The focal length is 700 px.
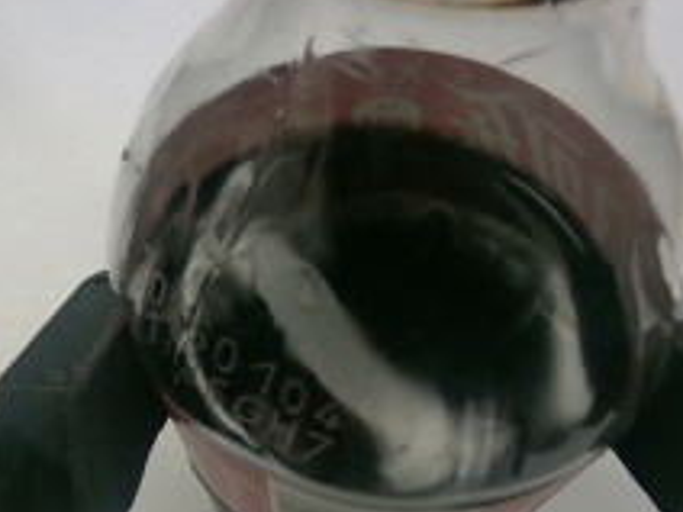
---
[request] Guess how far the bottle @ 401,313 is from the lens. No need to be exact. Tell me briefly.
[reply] Maybe 0.07 m.
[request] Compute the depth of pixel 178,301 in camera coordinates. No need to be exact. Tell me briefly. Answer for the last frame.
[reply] Somewhere near 0.07 m.
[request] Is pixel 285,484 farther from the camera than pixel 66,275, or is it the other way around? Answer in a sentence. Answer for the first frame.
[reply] I'd go with pixel 66,275.
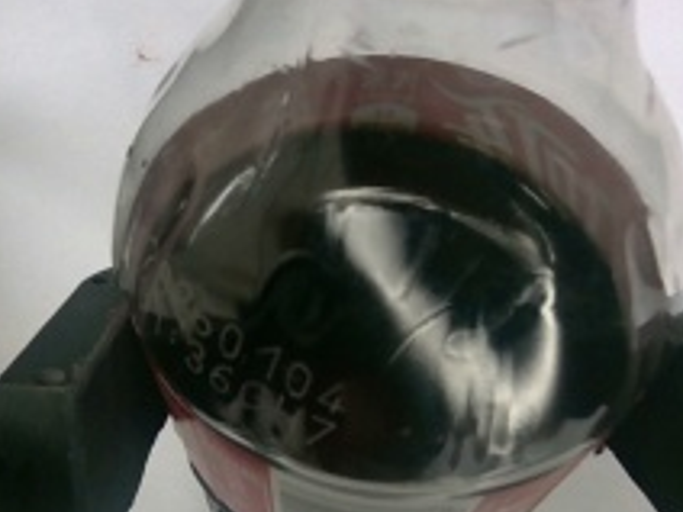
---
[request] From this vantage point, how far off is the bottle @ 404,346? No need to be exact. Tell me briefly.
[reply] 0.07 m from the camera.
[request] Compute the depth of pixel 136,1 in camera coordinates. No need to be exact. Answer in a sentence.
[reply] That's 0.29 m.
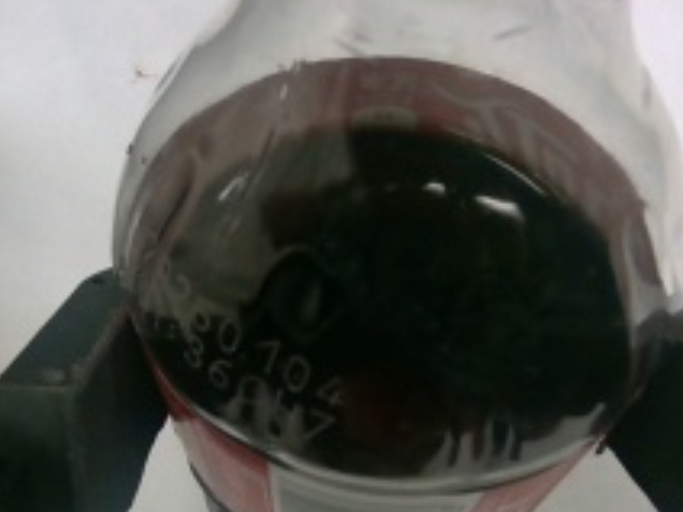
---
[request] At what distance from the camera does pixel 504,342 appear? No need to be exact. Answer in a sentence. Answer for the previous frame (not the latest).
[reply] The camera is 0.07 m from pixel 504,342.
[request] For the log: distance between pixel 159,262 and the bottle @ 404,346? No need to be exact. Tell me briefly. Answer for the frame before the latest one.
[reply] Best guess: 0.03 m.
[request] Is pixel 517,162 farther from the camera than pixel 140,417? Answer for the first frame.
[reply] No
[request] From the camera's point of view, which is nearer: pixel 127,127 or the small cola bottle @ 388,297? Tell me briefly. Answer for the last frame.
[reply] The small cola bottle @ 388,297, it seems.
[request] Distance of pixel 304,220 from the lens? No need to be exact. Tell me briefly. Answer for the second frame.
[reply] Depth: 0.07 m.
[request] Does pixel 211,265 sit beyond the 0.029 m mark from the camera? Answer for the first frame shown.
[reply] Yes
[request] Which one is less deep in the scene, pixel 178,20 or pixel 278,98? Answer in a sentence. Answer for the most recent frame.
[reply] Pixel 278,98 is closer.
